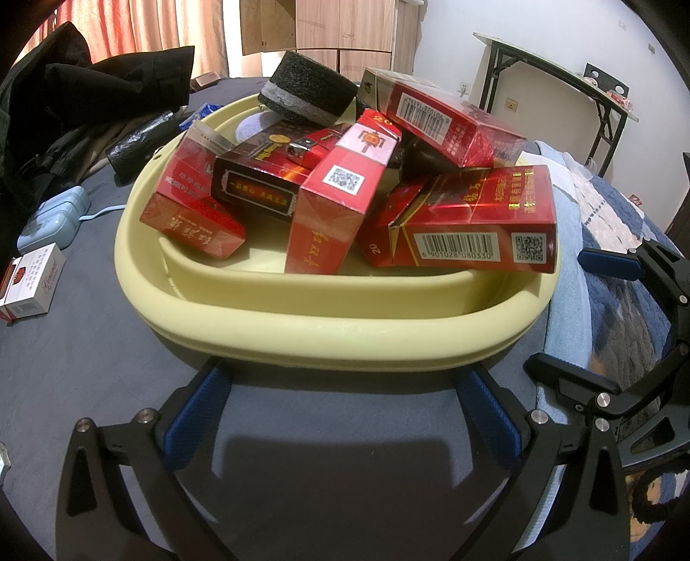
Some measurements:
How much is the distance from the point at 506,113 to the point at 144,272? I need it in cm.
Roughly 208.1 centimeters in a straight line.
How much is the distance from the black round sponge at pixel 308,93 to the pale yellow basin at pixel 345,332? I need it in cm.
Roughly 16.1 centimeters in a straight line.
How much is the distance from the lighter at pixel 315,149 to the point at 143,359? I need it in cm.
Roughly 12.9 centimeters in a straight line.
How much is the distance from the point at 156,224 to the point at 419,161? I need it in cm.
Roughly 13.4 centimeters in a straight line.
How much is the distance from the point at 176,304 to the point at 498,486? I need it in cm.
Roughly 14.8 centimeters in a straight line.
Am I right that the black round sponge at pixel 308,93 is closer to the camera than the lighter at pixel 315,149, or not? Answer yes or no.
no
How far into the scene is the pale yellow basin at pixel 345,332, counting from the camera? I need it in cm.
The depth is 7.1 centimeters.
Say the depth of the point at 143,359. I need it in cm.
Its depth is about 10.0 centimeters.
